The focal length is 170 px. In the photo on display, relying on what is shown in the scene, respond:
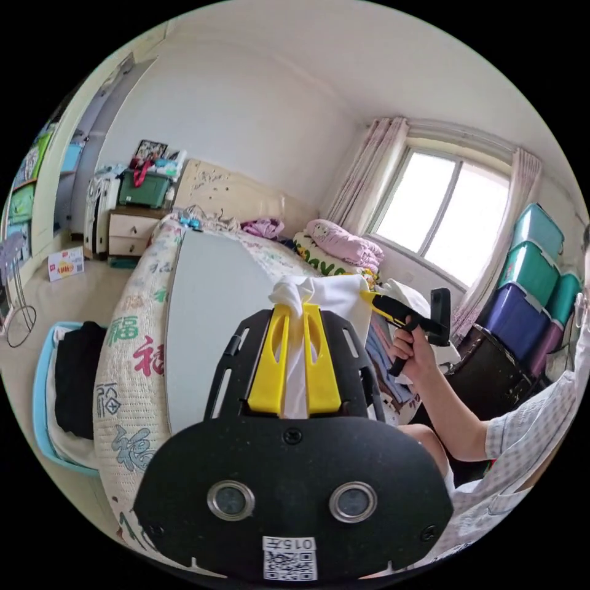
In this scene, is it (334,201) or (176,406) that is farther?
(334,201)

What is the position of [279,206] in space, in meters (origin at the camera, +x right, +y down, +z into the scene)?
(-0.277, -1.389, 2.319)

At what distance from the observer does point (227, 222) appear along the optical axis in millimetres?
1686

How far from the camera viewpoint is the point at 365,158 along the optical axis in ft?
6.179

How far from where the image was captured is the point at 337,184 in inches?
95.18

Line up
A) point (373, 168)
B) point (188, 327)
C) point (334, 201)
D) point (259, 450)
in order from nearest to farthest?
point (259, 450), point (188, 327), point (373, 168), point (334, 201)

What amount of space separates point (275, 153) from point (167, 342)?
264.7 cm

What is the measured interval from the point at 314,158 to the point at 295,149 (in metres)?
0.349

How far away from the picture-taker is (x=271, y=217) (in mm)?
2297

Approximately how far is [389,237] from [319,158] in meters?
1.676

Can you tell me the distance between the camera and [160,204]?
51.37 inches

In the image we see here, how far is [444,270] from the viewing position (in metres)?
1.539

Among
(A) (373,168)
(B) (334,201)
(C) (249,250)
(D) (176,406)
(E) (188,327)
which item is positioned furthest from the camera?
(B) (334,201)

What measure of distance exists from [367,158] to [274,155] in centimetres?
133.7

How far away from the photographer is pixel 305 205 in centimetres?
256.2

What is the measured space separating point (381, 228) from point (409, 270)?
0.840 meters

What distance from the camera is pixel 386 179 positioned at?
1861mm

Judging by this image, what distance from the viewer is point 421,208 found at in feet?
5.639

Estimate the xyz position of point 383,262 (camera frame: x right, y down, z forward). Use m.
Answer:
(1.073, -0.471, 1.975)

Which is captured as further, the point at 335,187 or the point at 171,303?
the point at 335,187

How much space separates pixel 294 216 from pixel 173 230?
187.5 centimetres

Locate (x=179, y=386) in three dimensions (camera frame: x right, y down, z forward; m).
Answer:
(-0.234, 0.170, 0.267)

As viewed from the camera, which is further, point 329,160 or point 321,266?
point 329,160
